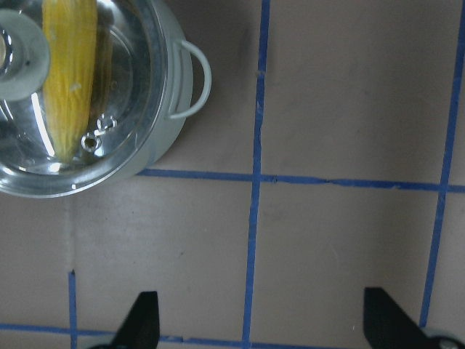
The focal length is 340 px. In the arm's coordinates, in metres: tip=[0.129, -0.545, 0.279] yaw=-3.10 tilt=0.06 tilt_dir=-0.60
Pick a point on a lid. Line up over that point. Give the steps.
Lid: at (83, 62)
Going straight down, the gripper lands at: (253, 202)
Error right in the picture: about -0.170 m
Error up in the picture: about 0.160 m
Picture right, in the arm's axes = (cos(yaw), sin(yaw)) = (cos(-3.10), sin(-3.10)) = (-0.999, -0.042)
Picture up, in the arm's axes = (-sin(yaw), cos(yaw)) = (0.042, -0.999)
Move = error right * picture right + error up * picture up = -0.170 * (-0.999, -0.042) + 0.160 * (0.042, -0.999) = (0.177, -0.153) m
Goal = tip + move = (0.129, -0.545) + (0.177, -0.153) = (0.306, -0.698) m
Distance to move = sqrt(0.177^2 + (-0.153)^2) = 0.234 m
Already lined up (within 0.02 m)? 0.234 >= 0.02, so no
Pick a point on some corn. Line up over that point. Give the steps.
Corn: at (68, 19)
Going straight down, the gripper lands at: (253, 202)
Error right in the picture: about -0.177 m
Error up in the picture: about 0.199 m
Picture right, in the arm's axes = (cos(yaw), sin(yaw)) = (cos(-3.10), sin(-3.10)) = (-0.999, -0.042)
Picture up, in the arm's axes = (-sin(yaw), cos(yaw)) = (0.042, -0.999)
Move = error right * picture right + error up * picture up = -0.177 * (-0.999, -0.042) + 0.199 * (0.042, -0.999) = (0.185, -0.191) m
Goal = tip + move = (0.129, -0.545) + (0.185, -0.191) = (0.314, -0.736) m
Distance to move = sqrt(0.185^2 + (-0.191)^2) = 0.266 m
Already lined up (within 0.02 m)? 0.266 >= 0.02, so no
